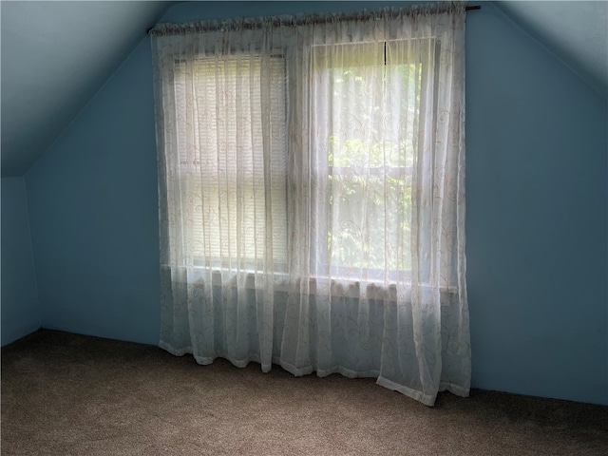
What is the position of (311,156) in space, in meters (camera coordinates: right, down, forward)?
(0.04, -0.42, 2.81)

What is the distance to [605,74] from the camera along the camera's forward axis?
2.15m

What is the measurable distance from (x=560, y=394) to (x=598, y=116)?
1533 mm

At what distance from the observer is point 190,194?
3.09 meters

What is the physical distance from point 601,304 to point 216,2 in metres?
2.84

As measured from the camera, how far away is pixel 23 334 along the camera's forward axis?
11.9 ft

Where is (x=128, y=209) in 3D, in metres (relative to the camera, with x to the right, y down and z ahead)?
(-1.25, -0.13, 3.38)

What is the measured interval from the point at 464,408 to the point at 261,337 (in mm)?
1262

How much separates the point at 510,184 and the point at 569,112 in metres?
0.46

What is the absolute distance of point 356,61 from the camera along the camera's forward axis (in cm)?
268

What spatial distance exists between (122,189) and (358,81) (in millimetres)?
1829

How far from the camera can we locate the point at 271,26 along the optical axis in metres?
2.79

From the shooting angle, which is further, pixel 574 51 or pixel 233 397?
pixel 233 397

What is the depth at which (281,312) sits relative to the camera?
10.0 ft

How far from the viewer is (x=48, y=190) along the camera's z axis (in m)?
3.59

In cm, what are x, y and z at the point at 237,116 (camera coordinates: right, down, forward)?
(-41, -68, 290)

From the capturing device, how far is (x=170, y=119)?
3039mm

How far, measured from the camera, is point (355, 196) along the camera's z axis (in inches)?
109

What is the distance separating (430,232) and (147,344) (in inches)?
86.1

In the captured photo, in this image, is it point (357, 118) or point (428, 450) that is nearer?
point (428, 450)

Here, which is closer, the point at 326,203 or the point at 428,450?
the point at 428,450
